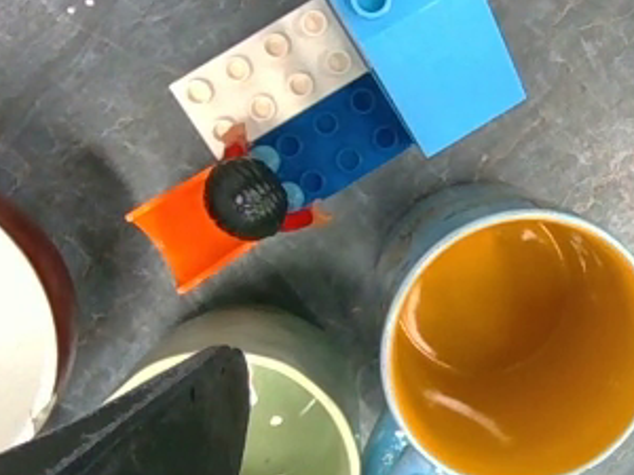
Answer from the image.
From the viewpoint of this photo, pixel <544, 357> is 348mm away.
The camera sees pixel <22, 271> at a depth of 300mm.
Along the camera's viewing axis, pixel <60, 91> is 372mm out.
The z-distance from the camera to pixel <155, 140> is 373mm.
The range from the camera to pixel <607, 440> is 264mm.
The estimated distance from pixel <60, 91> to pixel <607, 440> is 240mm.
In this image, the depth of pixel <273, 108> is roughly 337mm.
